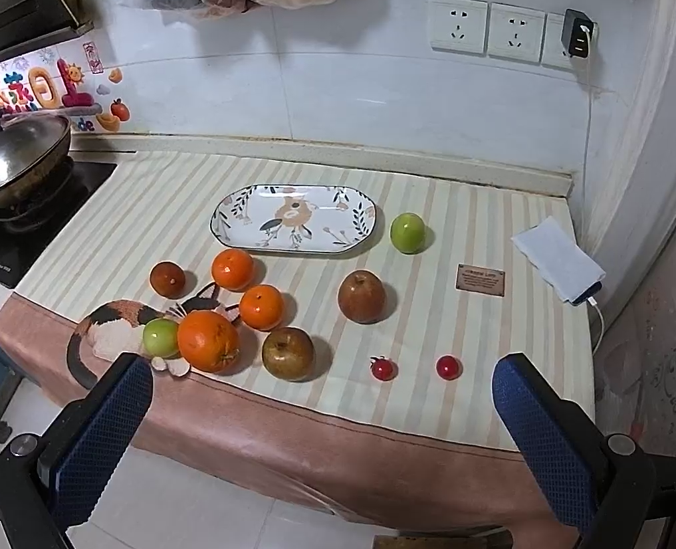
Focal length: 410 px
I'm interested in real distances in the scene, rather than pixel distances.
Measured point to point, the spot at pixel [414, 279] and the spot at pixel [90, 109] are 88.4 cm apart.
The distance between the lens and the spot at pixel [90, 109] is 84.5 cm.
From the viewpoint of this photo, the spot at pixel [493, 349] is 51.4 cm away.
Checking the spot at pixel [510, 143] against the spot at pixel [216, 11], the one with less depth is the spot at pixel [216, 11].
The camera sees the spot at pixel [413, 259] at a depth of 62.4 cm.
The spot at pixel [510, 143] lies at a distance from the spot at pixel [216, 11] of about 55.5 cm.
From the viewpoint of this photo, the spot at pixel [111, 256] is 67.2 cm away.
